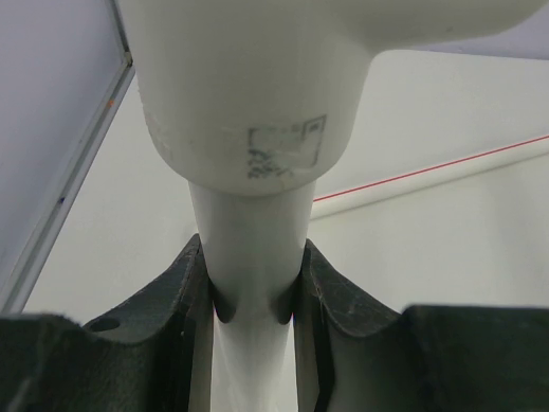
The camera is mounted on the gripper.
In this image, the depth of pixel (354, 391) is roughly 5.6cm.
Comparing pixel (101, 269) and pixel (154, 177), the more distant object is pixel (154, 177).
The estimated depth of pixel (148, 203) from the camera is 47.5cm.
